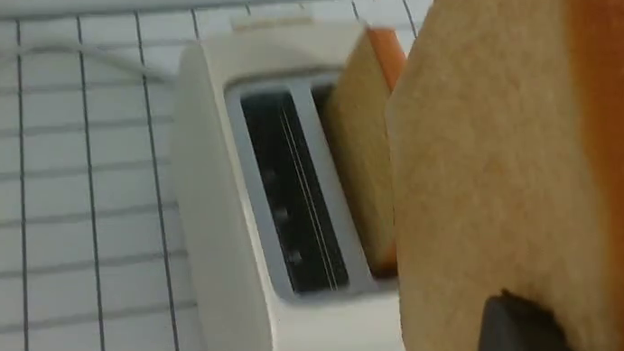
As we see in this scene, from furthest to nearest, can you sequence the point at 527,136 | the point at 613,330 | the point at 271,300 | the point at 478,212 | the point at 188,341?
the point at 188,341 > the point at 271,300 > the point at 478,212 > the point at 527,136 > the point at 613,330

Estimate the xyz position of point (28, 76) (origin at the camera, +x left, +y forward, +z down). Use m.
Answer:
(0.220, 0.619, -0.077)

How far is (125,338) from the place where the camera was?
53.1 cm

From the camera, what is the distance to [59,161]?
0.586 metres

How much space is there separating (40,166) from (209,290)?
17.6cm

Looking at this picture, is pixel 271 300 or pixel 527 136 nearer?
pixel 527 136

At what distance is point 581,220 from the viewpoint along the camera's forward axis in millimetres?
98

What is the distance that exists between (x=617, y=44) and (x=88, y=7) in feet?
2.103

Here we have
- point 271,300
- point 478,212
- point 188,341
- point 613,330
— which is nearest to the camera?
point 613,330

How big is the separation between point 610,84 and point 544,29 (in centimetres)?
1.3

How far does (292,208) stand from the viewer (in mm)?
432

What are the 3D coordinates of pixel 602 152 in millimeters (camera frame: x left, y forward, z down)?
(-33, 95, -3)

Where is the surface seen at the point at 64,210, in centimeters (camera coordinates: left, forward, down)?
(17.5, 56.8, 2.5)

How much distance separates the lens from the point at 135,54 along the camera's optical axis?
0.654 m

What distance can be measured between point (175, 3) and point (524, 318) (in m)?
0.641

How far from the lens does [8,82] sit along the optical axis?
61.3cm

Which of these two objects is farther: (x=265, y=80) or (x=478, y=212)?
(x=265, y=80)

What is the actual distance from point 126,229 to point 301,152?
0.181m

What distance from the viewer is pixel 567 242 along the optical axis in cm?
10.2

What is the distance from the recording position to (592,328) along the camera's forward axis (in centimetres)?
9.6

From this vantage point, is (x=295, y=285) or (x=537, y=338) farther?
(x=295, y=285)

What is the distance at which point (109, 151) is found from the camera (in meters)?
0.599

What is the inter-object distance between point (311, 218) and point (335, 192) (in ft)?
0.065
